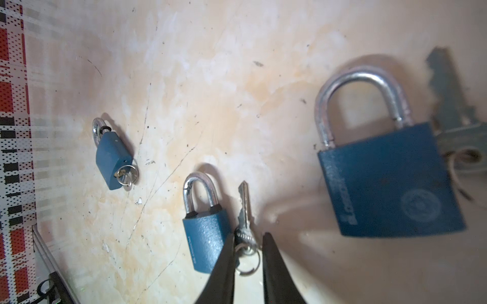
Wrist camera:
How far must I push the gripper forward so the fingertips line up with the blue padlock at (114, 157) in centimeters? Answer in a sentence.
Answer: Counting only the direction the gripper points, the blue padlock at (114, 157) is ahead of the jaw tips by 8.4 cm.
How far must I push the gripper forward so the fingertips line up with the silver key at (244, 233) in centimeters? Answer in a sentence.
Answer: Counting only the direction the gripper points, the silver key at (244, 233) is ahead of the jaw tips by 1.2 cm.
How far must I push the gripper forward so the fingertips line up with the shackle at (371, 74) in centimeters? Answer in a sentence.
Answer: Counting only the direction the gripper points, the shackle at (371, 74) is ahead of the jaw tips by 1.0 cm.
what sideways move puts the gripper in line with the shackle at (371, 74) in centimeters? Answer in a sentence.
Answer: Centering the tool tip on the shackle at (371, 74) calls for a sideways translation of 5.0 cm to the right.
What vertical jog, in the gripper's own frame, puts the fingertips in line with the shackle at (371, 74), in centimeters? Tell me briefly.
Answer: The gripper should go 8.2 cm up.
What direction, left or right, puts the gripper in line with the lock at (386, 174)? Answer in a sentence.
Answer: With respect to the fingers, the lock at (386, 174) is located on the right.
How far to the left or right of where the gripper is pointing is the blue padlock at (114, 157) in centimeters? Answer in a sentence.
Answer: The left-right offset of the blue padlock at (114, 157) with respect to the end effector is 12.7 cm to the left.
